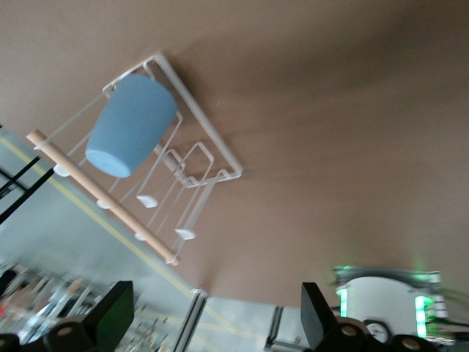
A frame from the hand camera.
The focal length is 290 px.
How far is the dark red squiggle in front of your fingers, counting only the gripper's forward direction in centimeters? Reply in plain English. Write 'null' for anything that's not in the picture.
null
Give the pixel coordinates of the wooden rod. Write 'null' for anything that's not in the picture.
(102, 198)
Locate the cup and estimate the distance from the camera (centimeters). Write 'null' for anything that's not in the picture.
(132, 125), 31.1 centimetres
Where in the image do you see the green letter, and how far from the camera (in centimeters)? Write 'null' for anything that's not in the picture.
null
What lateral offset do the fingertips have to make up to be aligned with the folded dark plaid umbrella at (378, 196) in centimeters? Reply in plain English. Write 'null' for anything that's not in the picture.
null
